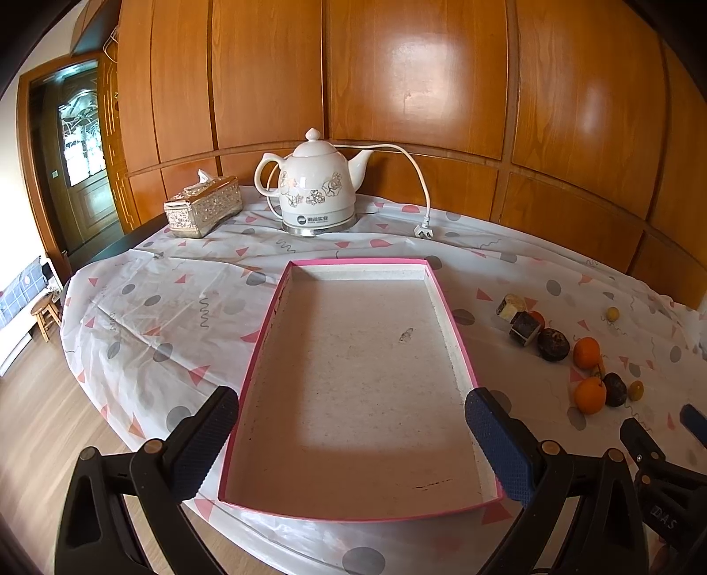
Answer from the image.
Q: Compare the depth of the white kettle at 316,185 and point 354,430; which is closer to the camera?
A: Point 354,430.
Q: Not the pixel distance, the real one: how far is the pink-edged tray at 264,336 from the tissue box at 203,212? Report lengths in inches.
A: 16.6 in.
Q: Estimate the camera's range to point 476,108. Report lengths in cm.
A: 36.4 cm.
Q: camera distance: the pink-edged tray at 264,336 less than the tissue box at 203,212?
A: Yes.
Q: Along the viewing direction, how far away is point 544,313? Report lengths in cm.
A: 31.8 cm.
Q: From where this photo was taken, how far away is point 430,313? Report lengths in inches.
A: 12.1 in.
